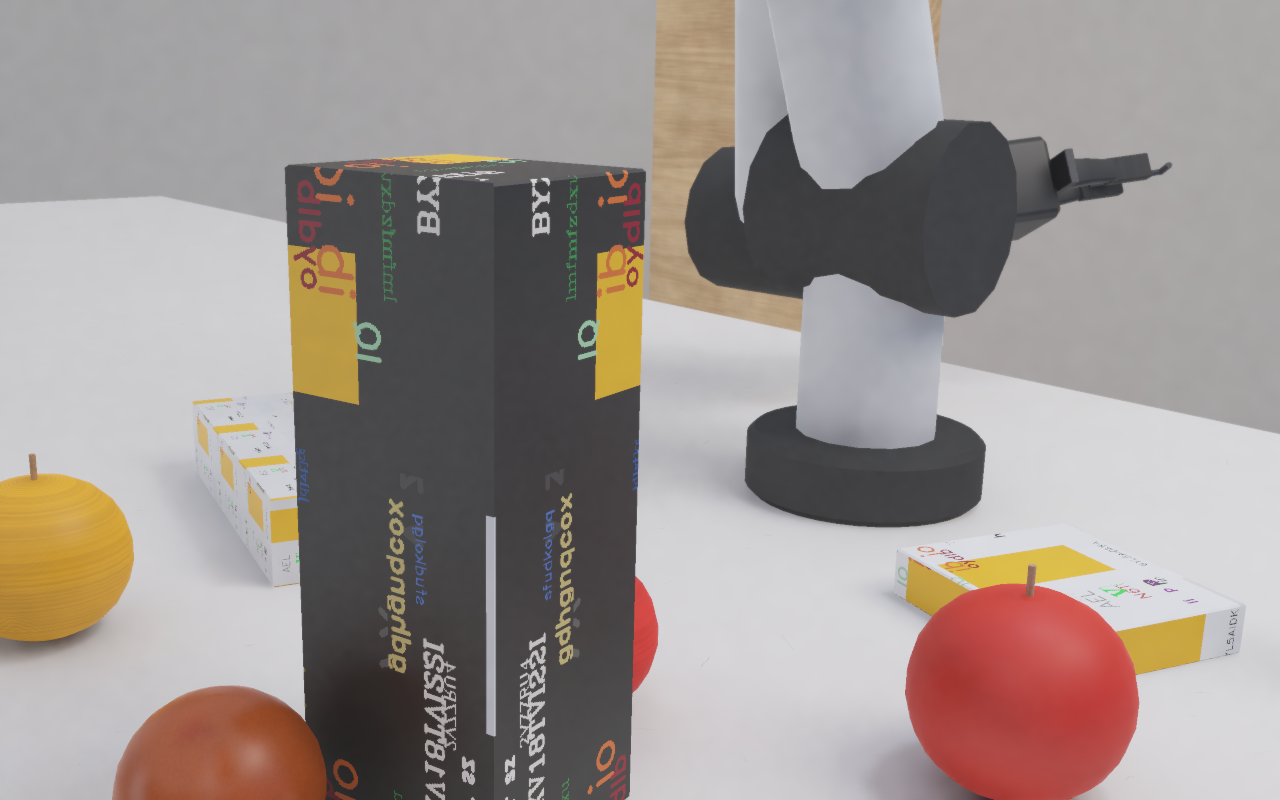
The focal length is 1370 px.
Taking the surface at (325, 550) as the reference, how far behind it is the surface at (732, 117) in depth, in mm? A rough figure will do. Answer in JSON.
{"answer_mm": 1812}

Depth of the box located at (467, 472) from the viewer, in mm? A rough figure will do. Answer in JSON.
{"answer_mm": 354}

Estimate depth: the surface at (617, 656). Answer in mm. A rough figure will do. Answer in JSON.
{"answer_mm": 415}

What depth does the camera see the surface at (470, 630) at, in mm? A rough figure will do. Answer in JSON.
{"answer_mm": 364}

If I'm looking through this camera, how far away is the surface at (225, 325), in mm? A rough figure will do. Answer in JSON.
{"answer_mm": 1155}

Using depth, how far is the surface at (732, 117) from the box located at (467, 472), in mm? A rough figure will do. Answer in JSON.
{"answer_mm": 1917}

